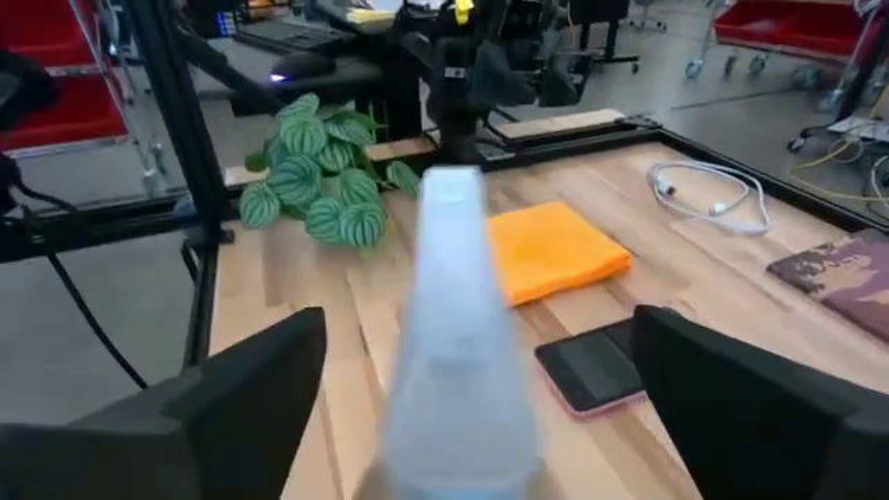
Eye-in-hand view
[request] vertically in the picture, does the phone go down or up to reach the orange fabric seen at (x=557, y=256)?
[reply] up
[request] Need to move the gripper toward the phone — which way sideways should it go?
[reply] right
[request] left or right: gripper position relative to the orange fabric seen at (x=557, y=256) in the image?
[reply] left
